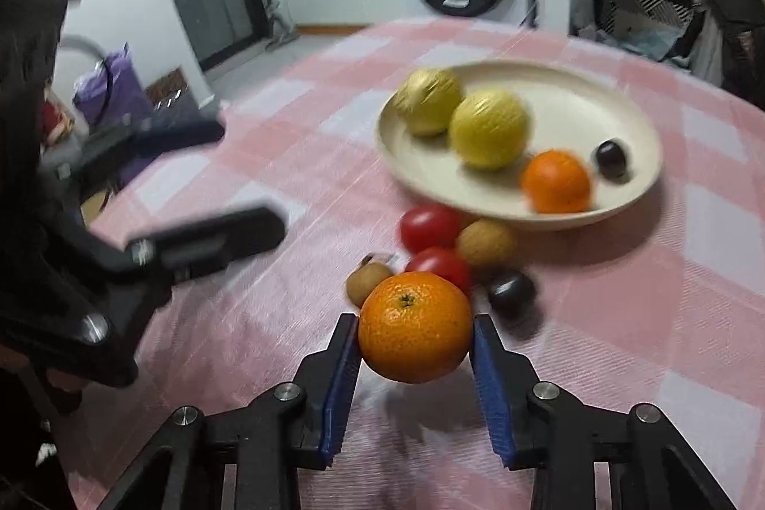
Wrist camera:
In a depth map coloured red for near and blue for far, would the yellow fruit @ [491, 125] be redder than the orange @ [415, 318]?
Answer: no
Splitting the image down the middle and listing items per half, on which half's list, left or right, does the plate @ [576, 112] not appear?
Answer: left
